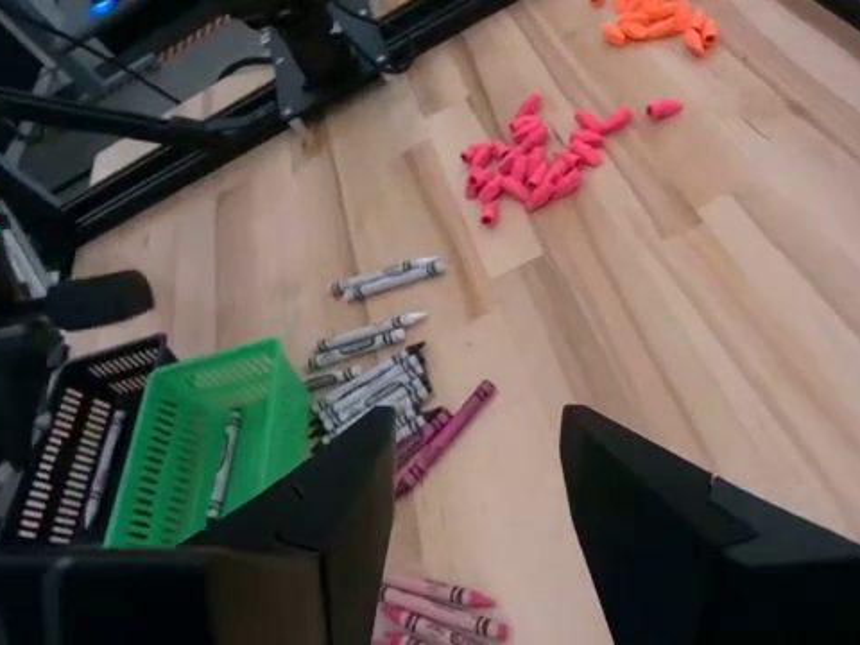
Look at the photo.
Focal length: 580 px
Could the gripper sweep through the whole right half of the photo and hit the part of the slatted green basket seen at (x=240, y=378)?
a) yes
b) no

b) no

Suppose you trimmed away the left half of the picture. Would most of the slatted green basket seen at (x=240, y=378) remain?
a) yes
b) no

b) no

